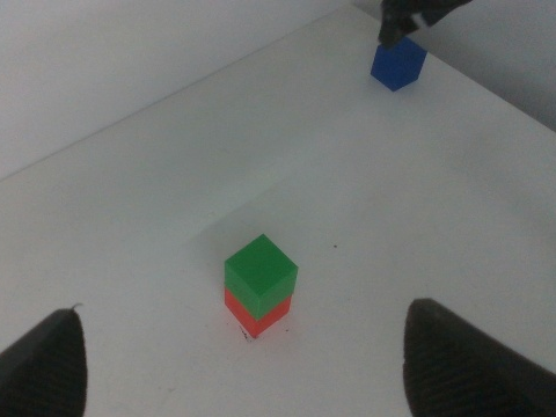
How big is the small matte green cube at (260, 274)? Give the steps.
Actual span ≈ 6.3 cm
Endpoints: (236, 296), (284, 254)
Span in pixels = √((284 - 236)² + (296 - 254)²) = 64 px
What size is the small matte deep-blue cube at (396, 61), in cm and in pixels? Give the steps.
Actual span ≈ 7.2 cm
Endpoints: (377, 47), (417, 77)
Span in pixels = √((417 - 377)² + (77 - 47)²) = 50 px
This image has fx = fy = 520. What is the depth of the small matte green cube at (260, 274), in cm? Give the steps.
Distance = focal length × actual span / span in pixels = 520 × 6.3 / 64 = 51.2 cm
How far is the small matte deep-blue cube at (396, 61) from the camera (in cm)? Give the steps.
Distance = focal length × actual span / span in pixels = 520 × 7.2 / 50 = 74.9 cm
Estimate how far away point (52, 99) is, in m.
0.659
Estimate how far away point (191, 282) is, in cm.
59.7
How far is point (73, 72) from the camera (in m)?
0.651
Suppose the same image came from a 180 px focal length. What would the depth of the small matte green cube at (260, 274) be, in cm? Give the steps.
Distance = focal length × actual span / span in pixels = 180 × 6.3 / 64 = 17.7 cm
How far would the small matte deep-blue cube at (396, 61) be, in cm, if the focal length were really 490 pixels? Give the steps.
Distance = focal length × actual span / span in pixels = 490 × 7.2 / 50 = 70.6 cm
